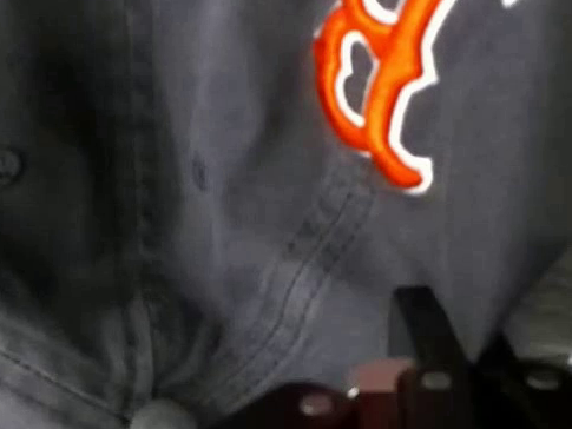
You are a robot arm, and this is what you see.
distance from the surface at x=541, y=156 to the surface at x=300, y=369 is roughly 7.6 cm
The surface at x=545, y=229 appears at a camera distance of 14.3 cm.
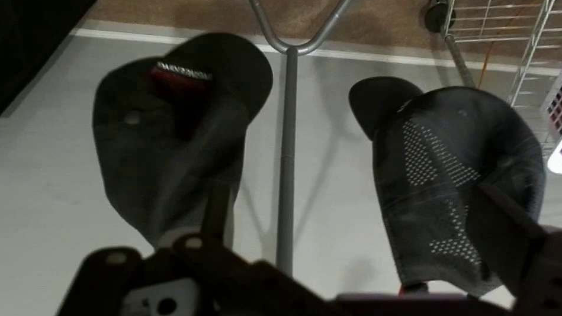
distance from the surface at x=516, y=39 to the surface at x=289, y=209 is roughly 105.5 cm
The surface at x=289, y=209 appears at a camera distance of 75.9 cm.
